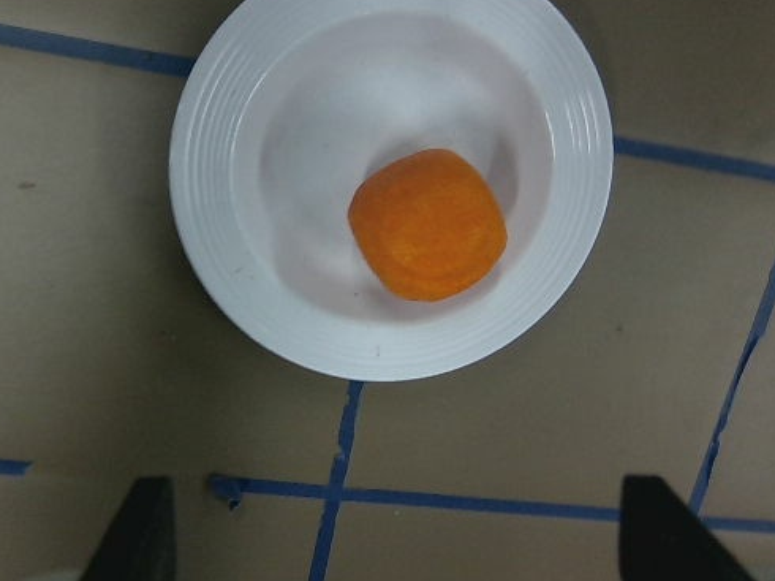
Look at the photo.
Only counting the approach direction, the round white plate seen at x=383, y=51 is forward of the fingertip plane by 8.6 in.
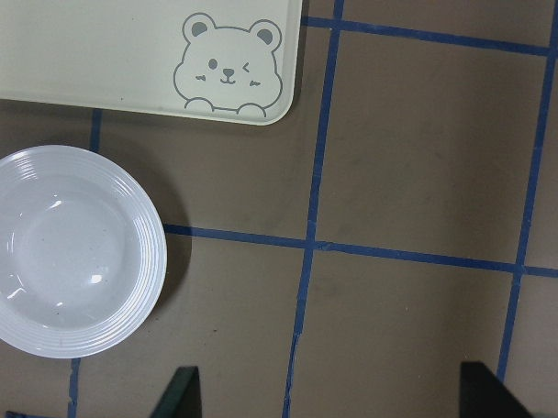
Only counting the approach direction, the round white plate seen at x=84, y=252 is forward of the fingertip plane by 12.0 in.
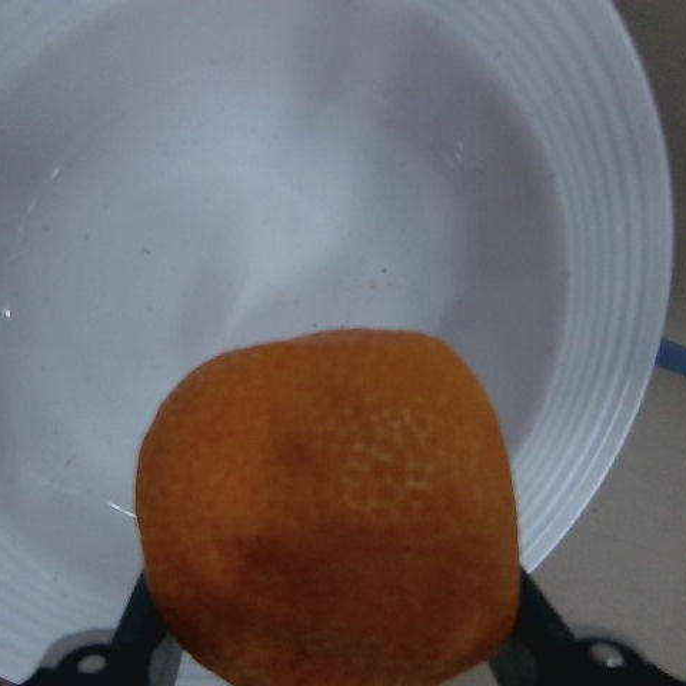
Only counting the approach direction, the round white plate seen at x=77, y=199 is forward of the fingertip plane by 0.4 in.
